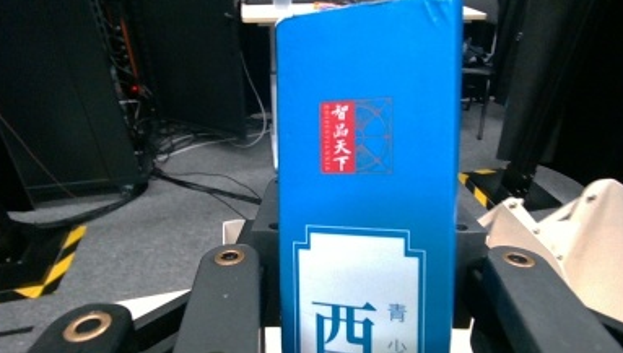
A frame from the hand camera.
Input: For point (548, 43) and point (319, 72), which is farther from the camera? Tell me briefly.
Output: Point (548, 43) lies farther out.
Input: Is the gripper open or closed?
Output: Closed around an object
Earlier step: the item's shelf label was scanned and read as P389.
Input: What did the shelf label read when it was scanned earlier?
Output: The shelf label read P389.
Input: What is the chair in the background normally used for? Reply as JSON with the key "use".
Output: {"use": "sitting"}
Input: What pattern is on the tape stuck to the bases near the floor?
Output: The tape has diagonal black and yellow stripes.
